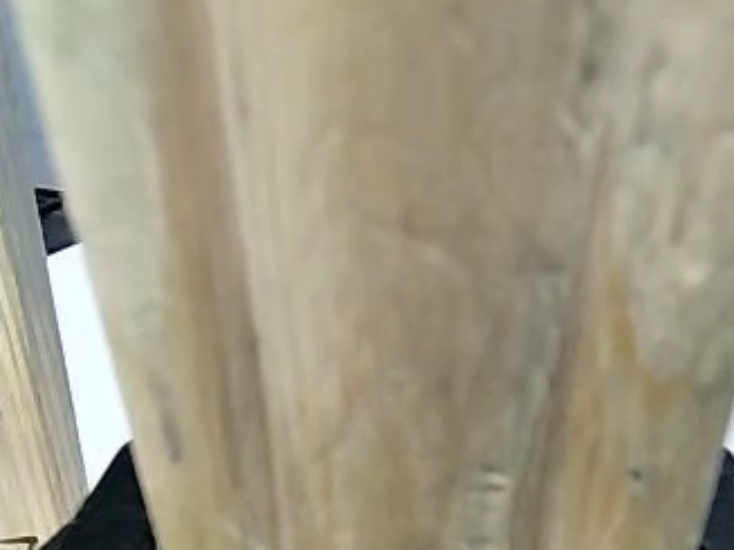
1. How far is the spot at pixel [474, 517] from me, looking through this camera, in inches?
Around 2.1 in.
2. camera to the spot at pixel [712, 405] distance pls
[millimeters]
It's 51 mm away.
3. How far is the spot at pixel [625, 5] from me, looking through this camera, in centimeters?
4.2 cm.
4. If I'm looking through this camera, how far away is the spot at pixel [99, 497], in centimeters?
That's 6.9 cm.
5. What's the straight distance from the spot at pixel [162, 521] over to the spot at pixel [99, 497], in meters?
Roughly 0.013 m in a straight line.
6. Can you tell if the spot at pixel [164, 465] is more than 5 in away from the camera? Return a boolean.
False
